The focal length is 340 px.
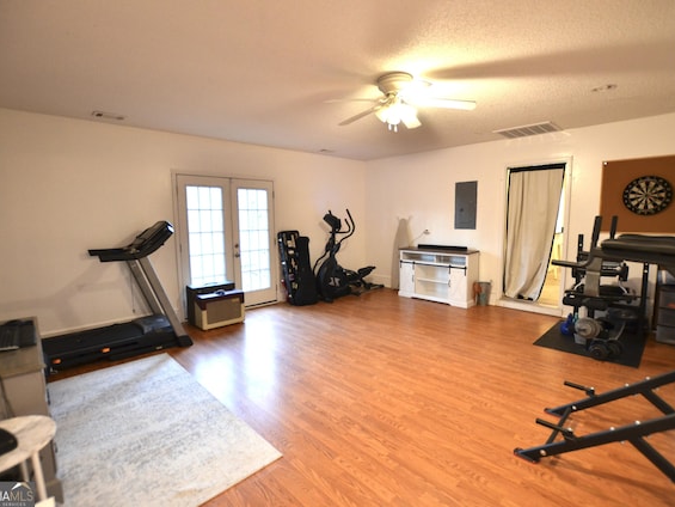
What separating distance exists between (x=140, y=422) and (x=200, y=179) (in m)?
3.30

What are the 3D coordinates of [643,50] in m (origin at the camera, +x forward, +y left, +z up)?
(2.34, -2.12, 1.40)

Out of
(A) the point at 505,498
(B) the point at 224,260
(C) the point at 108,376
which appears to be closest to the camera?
(A) the point at 505,498

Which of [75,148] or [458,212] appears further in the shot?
[458,212]

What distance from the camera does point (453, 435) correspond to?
7.48 feet

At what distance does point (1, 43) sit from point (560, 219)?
6.42 m

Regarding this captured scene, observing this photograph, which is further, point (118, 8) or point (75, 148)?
point (75, 148)

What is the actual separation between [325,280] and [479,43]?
4242 millimetres

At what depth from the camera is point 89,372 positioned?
11.0 feet

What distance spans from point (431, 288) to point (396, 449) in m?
4.09

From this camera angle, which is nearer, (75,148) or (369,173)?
(75,148)

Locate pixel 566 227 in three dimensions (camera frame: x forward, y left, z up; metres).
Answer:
(4.65, -3.14, 0.35)

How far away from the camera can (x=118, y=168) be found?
4218 millimetres

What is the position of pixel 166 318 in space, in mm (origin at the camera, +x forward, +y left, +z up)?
(4148, 2052, -783)

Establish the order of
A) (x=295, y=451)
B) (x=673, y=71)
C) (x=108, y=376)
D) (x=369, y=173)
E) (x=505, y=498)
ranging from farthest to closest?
(x=369, y=173), (x=108, y=376), (x=673, y=71), (x=295, y=451), (x=505, y=498)

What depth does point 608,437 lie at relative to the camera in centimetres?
181

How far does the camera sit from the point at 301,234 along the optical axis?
20.0 ft

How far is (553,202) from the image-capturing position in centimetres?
486

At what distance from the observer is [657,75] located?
2792 mm

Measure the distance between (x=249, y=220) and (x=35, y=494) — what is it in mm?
4128

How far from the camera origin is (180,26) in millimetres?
2051

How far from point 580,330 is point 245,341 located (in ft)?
12.0

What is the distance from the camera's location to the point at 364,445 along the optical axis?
7.23 feet
